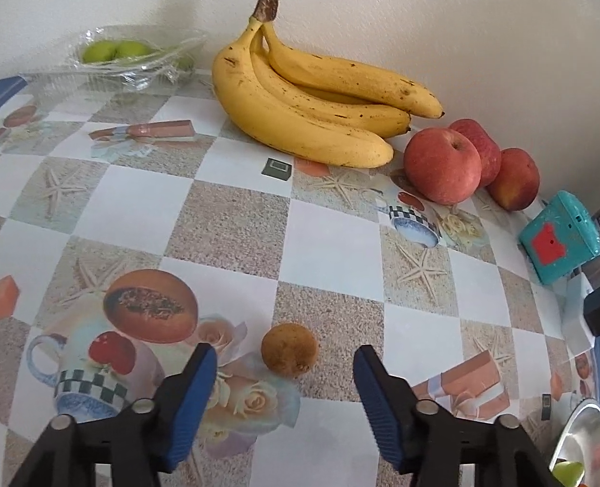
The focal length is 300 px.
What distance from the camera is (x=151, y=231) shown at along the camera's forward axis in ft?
0.52

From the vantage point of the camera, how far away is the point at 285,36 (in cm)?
27.0

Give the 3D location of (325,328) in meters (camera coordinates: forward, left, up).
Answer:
(0.155, -0.014, -0.046)

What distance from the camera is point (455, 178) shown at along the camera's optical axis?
0.22m

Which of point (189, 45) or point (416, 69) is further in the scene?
point (416, 69)

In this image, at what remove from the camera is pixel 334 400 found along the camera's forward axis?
0.441ft

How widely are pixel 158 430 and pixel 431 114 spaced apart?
0.32 meters

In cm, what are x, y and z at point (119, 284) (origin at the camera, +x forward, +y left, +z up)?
(13.6, 9.7, -2.0)

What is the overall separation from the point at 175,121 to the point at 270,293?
0.18 meters

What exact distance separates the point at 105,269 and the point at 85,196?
62 millimetres

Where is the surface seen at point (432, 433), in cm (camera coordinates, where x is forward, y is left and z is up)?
(5.9, -3.5, -4.8)

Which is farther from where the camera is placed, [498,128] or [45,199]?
[498,128]

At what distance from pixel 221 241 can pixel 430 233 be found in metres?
0.16

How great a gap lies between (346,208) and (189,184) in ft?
0.36

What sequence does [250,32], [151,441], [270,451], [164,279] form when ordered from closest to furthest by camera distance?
[151,441], [270,451], [164,279], [250,32]

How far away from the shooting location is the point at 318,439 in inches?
4.75

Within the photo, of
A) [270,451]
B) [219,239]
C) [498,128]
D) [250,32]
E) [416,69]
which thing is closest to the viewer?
[270,451]

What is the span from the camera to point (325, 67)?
0.745 ft

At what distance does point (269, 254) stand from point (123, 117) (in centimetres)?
19.2

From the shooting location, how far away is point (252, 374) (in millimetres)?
132

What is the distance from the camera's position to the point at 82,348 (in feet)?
0.37

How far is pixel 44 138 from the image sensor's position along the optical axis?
17.9 centimetres
